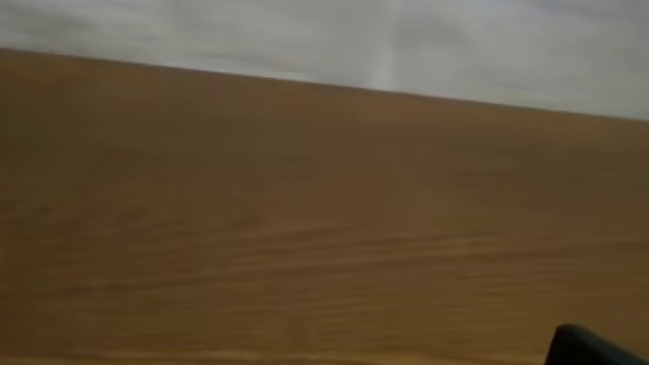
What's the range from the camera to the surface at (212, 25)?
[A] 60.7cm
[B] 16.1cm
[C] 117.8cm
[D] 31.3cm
[A]
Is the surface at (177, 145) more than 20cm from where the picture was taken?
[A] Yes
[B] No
[A]
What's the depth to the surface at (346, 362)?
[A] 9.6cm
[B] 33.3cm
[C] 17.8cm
[B]
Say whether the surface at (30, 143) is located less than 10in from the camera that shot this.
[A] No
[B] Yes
[A]
